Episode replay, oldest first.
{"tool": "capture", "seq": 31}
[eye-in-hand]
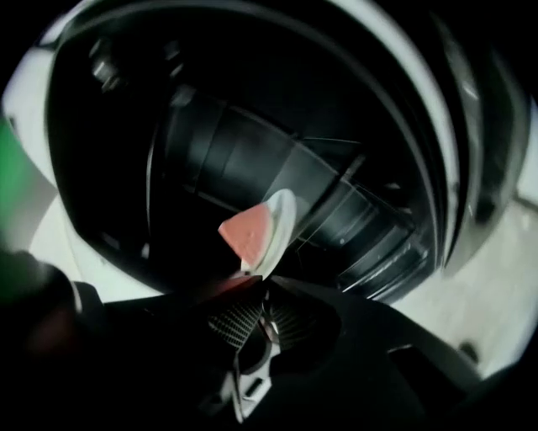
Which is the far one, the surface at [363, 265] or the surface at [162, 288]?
The farther one is the surface at [363, 265].

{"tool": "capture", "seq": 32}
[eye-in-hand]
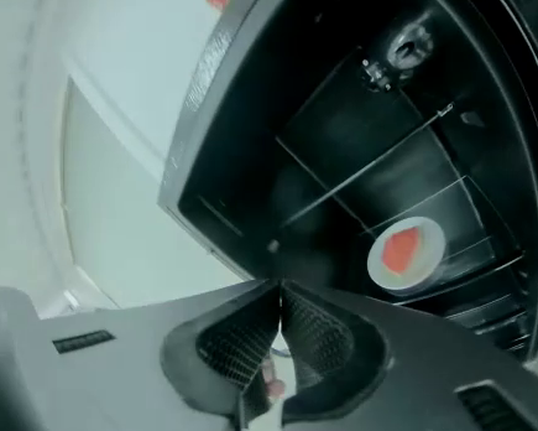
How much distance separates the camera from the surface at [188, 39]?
I'd say 16.0 inches.

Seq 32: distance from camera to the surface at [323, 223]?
I'd say 16.4 inches.

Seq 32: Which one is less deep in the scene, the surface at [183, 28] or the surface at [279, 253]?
Closer: the surface at [279, 253]

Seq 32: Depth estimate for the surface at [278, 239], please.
It's roughly 13.4 inches from the lens.

